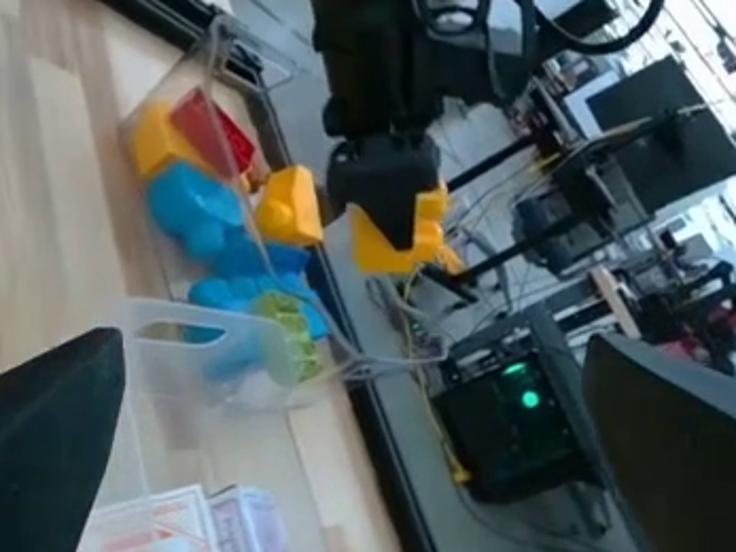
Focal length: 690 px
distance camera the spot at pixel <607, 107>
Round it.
It's 331 cm away.
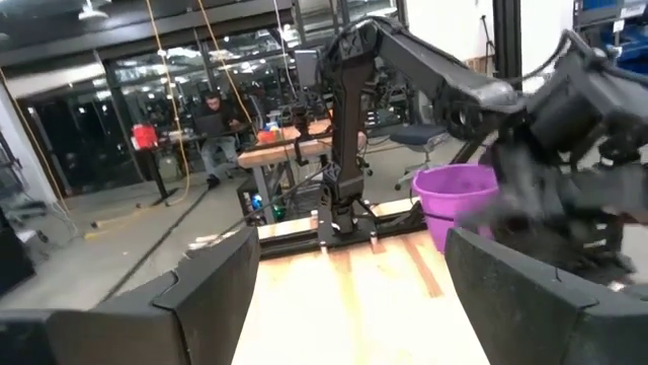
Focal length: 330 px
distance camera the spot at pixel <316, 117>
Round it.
It's 218 cm away.
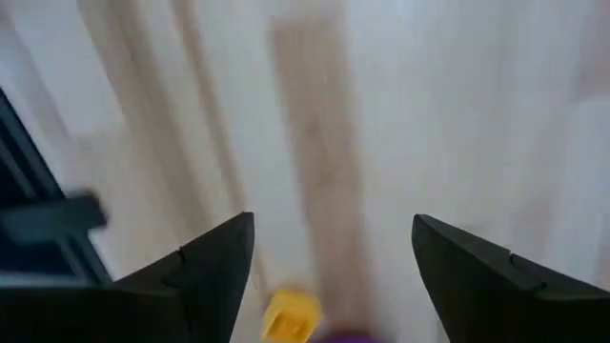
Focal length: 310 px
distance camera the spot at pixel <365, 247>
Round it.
It's 22 cm away.
